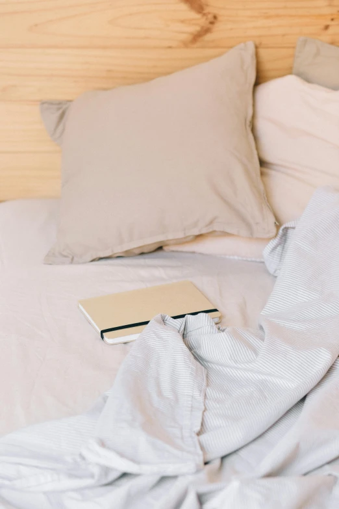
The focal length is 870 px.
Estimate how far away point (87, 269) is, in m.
1.686
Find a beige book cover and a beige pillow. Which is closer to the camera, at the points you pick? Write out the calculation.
Beige book cover: at (142, 309), depth ~ 153.3 cm
Beige pillow: at (160, 161), depth ~ 170.0 cm
Comparison: 153.3 < 170.0
Answer: beige book cover
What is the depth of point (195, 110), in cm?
173.6
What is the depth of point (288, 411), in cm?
127.7
